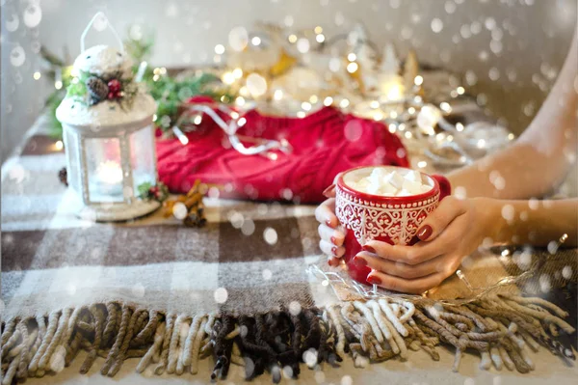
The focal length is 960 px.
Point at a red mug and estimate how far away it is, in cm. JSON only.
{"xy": [382, 215], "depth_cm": 85.5}
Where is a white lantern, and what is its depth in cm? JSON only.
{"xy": [108, 137], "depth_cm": 103.5}
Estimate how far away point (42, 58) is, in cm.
151.6
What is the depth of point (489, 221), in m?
0.933
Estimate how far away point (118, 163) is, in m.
1.060
